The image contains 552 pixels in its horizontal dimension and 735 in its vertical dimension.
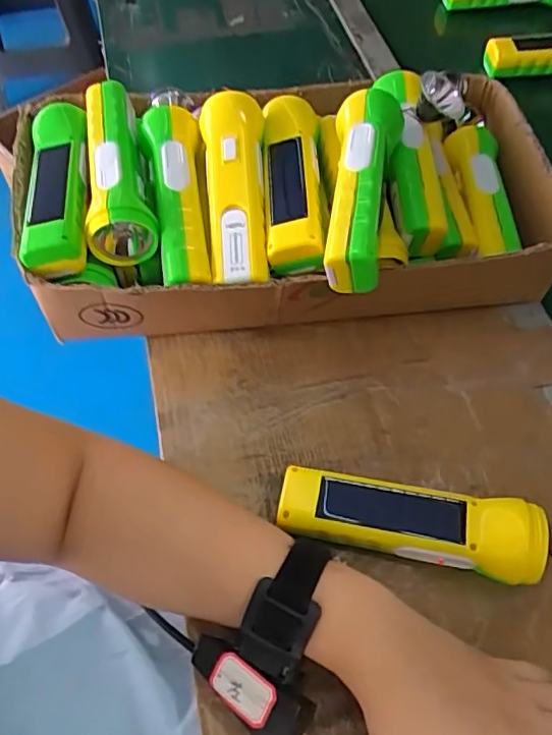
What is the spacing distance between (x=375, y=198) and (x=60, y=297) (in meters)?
0.232

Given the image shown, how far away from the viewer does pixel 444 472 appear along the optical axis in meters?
0.416

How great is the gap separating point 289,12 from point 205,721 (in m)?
0.771

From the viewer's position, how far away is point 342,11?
2.409ft

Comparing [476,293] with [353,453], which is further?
[476,293]

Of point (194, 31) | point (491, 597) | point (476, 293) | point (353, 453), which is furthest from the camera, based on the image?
point (194, 31)

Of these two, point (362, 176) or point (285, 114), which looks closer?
point (362, 176)

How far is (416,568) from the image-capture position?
375 mm

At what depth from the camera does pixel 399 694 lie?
281 millimetres

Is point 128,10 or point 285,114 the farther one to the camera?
point 128,10

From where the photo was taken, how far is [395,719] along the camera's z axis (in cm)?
27.9

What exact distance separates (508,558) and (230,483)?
186 millimetres

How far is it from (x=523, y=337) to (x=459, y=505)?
187 millimetres

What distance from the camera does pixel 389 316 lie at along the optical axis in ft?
1.595

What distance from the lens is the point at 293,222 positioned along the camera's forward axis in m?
0.414

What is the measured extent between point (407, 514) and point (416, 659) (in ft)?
0.311

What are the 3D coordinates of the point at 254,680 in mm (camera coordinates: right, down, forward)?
(-12, 167, 305)

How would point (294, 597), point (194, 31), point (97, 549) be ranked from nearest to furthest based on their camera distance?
1. point (294, 597)
2. point (97, 549)
3. point (194, 31)

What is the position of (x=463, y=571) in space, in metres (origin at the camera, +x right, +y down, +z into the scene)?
(0.122, 0.132, 0.370)

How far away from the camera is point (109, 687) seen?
37.8 cm

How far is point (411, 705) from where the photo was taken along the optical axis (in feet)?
0.914

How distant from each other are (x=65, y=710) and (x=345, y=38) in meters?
0.756

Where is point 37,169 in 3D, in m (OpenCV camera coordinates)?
(-0.190, -0.158, 0.456)
